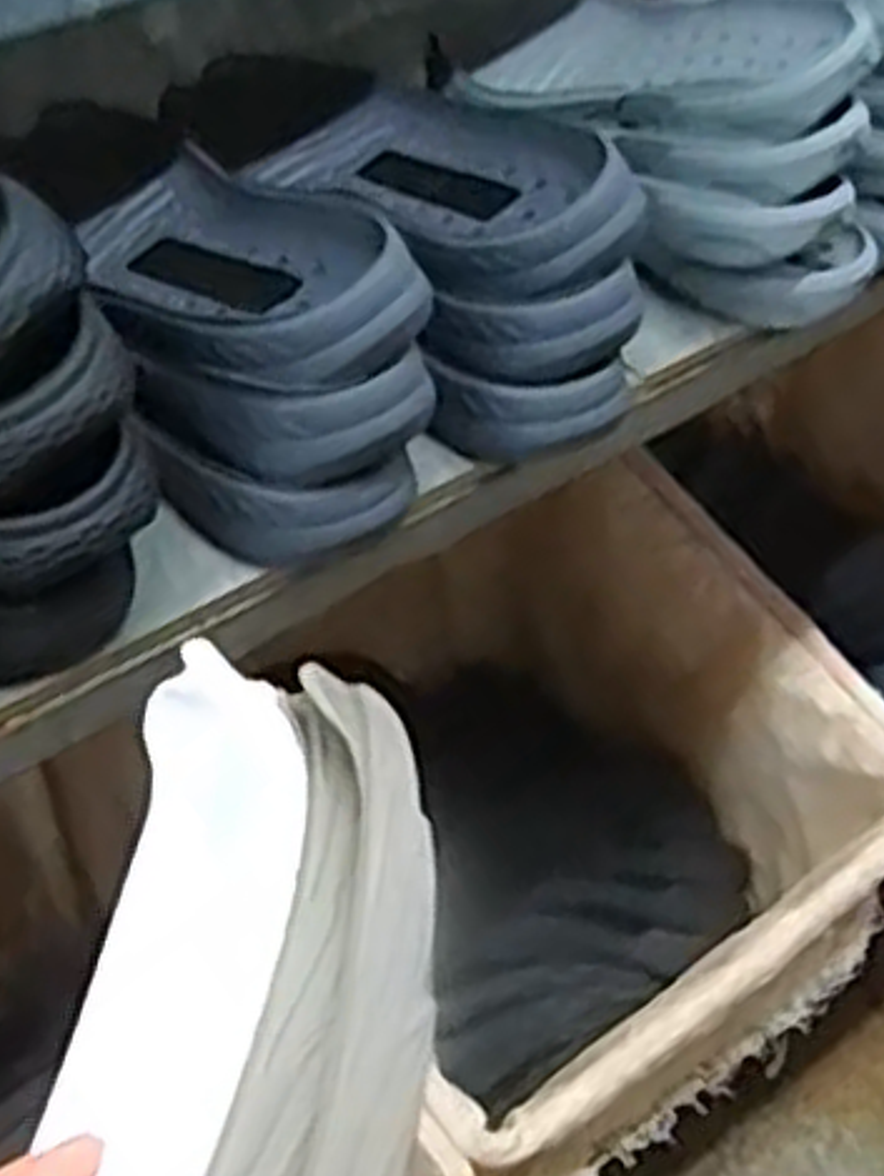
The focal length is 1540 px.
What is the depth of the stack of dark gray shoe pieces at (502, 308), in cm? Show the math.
Edge pixels: (374, 87), (622, 414)
Physical size ≈ 19.9 cm
Size in pixels = √((622 − 374)² + (414 − 87)²) = 410 px
Distance = focal length × physical size / size in pixels = 1540 × 19.9 / 410 = 74.7 cm
